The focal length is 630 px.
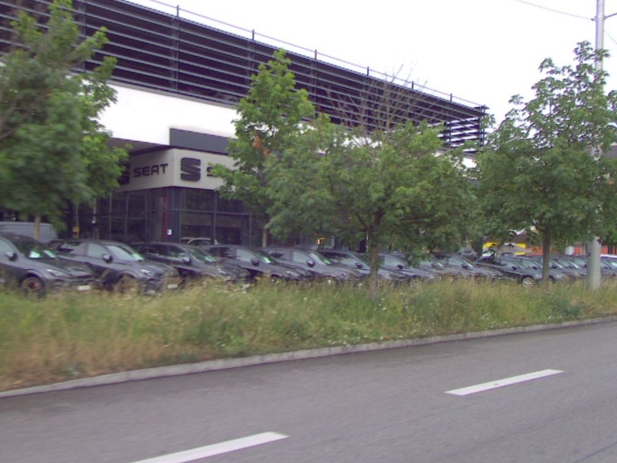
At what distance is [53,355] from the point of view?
314 inches

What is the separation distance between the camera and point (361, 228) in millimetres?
15256

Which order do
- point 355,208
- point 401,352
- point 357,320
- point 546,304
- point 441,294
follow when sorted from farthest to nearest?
point 546,304 > point 441,294 > point 355,208 > point 357,320 > point 401,352

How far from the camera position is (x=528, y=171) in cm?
2043

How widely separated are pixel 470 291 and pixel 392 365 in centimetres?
720

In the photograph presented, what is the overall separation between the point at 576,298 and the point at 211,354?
1618 cm

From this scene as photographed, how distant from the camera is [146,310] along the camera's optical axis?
9547 mm

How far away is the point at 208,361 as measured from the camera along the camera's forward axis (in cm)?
930

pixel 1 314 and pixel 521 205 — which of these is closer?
pixel 1 314

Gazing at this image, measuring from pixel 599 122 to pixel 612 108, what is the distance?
5.44 ft

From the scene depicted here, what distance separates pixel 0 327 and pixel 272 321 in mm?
4641

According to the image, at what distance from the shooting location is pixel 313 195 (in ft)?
43.7

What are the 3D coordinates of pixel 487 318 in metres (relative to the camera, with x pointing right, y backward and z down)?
(4.27, -15.90, 2.03)

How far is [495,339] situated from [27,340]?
32.9 ft

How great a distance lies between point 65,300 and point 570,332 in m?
12.2

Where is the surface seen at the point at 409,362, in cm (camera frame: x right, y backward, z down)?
(160, -1045, 204)

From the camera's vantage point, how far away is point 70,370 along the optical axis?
7.90m

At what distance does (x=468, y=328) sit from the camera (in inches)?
587

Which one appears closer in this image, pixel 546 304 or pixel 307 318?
pixel 307 318

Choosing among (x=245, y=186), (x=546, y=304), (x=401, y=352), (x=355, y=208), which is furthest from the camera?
(x=245, y=186)

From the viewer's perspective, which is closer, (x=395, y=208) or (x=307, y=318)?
(x=307, y=318)

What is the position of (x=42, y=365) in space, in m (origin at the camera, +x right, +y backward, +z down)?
(-3.42, -7.73, 1.65)

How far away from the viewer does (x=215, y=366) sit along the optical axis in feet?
30.6
